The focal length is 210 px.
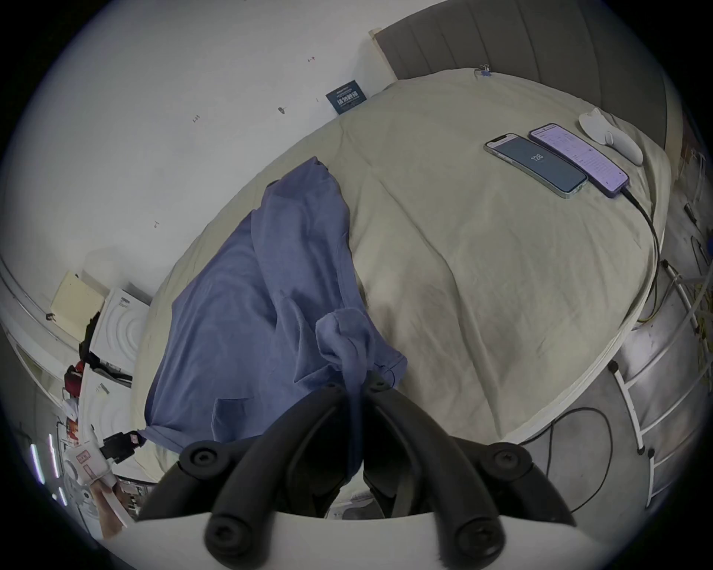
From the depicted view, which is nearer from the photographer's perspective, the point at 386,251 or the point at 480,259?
the point at 480,259

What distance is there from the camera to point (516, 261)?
147 mm

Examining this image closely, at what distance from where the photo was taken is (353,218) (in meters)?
0.274

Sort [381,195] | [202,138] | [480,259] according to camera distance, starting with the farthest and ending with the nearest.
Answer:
[202,138] > [381,195] > [480,259]

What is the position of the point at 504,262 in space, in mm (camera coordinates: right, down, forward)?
(127, -19, 153)

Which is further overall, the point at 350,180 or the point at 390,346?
the point at 350,180

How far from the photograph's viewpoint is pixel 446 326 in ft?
0.507

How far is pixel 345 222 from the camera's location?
0.265m

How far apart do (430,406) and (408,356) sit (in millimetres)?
43

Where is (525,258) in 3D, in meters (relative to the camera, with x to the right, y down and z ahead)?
(0.146, -0.023, 0.144)

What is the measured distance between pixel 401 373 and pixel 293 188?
1.113 ft

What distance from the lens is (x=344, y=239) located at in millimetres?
250

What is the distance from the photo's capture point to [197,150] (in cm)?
71.8

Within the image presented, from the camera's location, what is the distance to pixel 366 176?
1.022 feet

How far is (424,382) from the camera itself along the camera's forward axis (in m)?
0.142

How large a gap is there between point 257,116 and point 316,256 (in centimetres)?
103.2

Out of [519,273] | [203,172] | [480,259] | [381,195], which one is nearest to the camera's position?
[519,273]

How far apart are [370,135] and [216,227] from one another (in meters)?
0.671

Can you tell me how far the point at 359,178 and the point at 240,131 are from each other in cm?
93.1

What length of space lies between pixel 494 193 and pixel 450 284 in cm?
12.6

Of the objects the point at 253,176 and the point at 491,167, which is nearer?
the point at 491,167

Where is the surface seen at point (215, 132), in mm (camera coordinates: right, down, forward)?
(-699, -753, 701)

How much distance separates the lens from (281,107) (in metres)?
0.746
